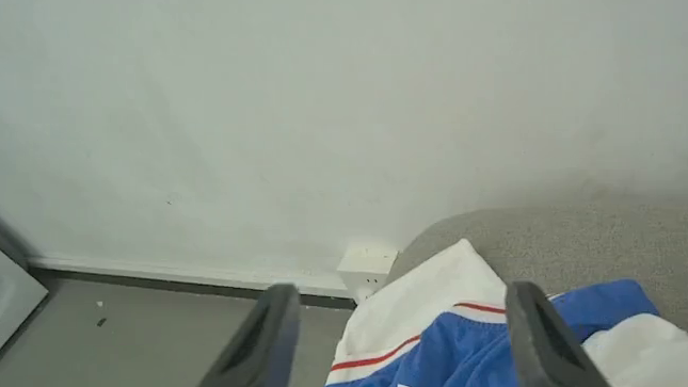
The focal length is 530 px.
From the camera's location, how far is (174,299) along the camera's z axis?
1.16 metres

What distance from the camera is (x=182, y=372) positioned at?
97.9 centimetres

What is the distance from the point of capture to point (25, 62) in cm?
83.0

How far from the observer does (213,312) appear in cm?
107.3

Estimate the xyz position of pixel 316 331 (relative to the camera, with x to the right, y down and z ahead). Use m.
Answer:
(-0.050, 0.252, 0.965)

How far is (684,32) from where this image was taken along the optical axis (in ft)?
1.24

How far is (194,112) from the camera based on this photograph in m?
0.74

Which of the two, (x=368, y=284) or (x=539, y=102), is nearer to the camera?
(x=539, y=102)

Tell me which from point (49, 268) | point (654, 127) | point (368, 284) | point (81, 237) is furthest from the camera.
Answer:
point (49, 268)

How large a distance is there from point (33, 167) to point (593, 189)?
1.01 metres

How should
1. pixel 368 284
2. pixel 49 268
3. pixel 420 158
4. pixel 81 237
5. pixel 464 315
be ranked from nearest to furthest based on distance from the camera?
pixel 464 315 < pixel 420 158 < pixel 368 284 < pixel 81 237 < pixel 49 268

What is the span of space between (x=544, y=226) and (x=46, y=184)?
3.328ft

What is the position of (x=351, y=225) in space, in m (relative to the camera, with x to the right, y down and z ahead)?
(0.011, 0.047, 0.765)

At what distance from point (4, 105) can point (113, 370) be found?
0.51 metres

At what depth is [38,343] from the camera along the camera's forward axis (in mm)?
1230

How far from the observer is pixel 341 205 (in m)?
0.74

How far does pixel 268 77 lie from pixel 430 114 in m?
0.20

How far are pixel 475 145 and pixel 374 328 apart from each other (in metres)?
0.24

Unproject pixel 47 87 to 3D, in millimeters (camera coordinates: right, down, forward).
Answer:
(-437, -156, 853)

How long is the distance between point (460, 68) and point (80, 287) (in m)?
1.18

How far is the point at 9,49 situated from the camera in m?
0.83
